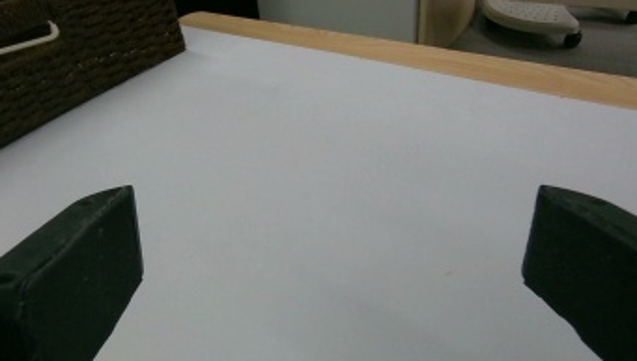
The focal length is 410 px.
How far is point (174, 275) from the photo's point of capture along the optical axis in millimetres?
255

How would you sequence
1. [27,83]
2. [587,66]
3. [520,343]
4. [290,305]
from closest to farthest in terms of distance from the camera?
1. [520,343]
2. [290,305]
3. [27,83]
4. [587,66]

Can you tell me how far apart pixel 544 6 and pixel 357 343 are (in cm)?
192.4

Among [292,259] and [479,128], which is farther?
[479,128]

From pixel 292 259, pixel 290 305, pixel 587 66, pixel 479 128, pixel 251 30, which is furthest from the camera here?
pixel 587 66

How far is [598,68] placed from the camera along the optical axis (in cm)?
152.5

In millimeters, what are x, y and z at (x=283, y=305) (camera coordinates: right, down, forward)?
(-21, 72, 233)

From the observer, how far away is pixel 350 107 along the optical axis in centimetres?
38.2

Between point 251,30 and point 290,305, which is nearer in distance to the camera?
point 290,305

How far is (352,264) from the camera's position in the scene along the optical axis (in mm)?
250

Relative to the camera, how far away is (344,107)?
0.383 metres

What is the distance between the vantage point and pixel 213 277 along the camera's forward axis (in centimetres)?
25.2

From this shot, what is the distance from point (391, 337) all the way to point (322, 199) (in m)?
0.111

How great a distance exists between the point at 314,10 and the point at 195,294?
63.85 inches

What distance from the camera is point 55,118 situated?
42.5 centimetres

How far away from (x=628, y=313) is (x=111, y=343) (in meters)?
0.238

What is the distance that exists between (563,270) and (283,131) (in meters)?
0.297

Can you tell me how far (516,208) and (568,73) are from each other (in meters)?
0.233

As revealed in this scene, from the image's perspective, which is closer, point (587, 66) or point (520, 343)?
point (520, 343)

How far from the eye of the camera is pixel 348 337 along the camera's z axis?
21.6 cm

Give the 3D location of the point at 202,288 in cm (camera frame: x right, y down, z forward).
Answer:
(-7.1, 6.7, 24.7)

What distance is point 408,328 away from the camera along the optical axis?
8.55 inches

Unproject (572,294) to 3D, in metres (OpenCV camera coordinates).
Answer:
(0.051, 0.023, 0.085)
